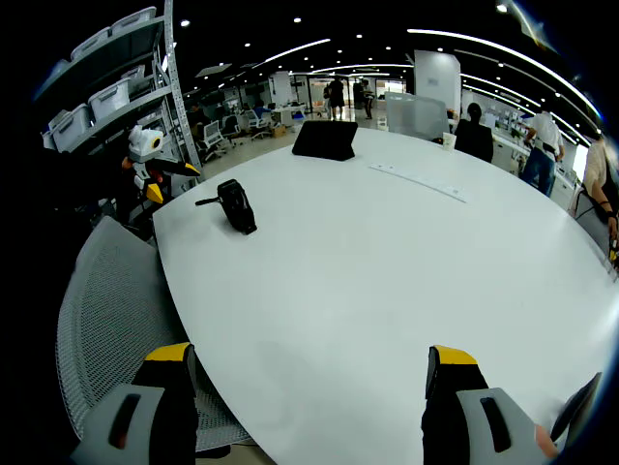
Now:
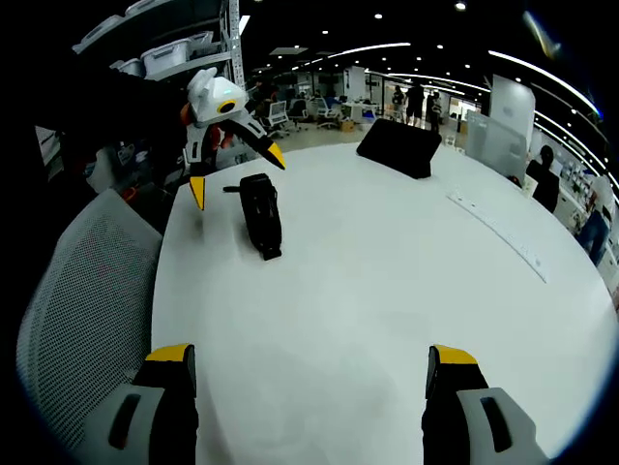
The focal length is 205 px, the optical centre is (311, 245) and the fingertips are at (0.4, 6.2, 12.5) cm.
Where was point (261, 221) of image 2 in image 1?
[238, 213]
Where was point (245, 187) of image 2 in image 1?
[221, 191]
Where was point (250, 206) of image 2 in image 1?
[229, 202]
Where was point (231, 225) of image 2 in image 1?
[213, 223]
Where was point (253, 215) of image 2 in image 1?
[232, 207]
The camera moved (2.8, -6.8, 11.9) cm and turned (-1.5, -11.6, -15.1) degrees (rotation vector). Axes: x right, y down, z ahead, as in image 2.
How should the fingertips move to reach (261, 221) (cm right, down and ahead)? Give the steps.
In image 1: (238, 213)
Lens distortion: too large to triangulate
Depth ≈ 25.9 cm
Right of the camera = (x - centre x) · depth / focal length = (261 - 311) · 25.9 / 205 = -6.3 cm
Down from the camera = (y - centre y) · depth / focal length = (221 - 245) · 25.9 / 205 = -3.0 cm
From the fingertips = (right, down, depth) - fingertips = (-6.3, -3.0, 25.9) - (0.4, 6.2, 12.5) = (-6.7, -9.2, 13.4) cm
If I closed now, would that point be between the fingertips? no
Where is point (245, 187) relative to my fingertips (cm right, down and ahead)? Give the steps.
In image 1: (221, 191)
Lens distortion: too large to triangulate
Depth ≈ 25.5 cm
Right of the camera ≈ -8.8 cm
Down from the camera ≈ -7.7 cm
From the fingertips = (right, down, depth) - fingertips = (-8.8, -7.7, 25.5) - (0.4, 6.2, 12.5) = (-9.2, -13.9, 13.0) cm
If I closed now, would that point be between the fingertips? no
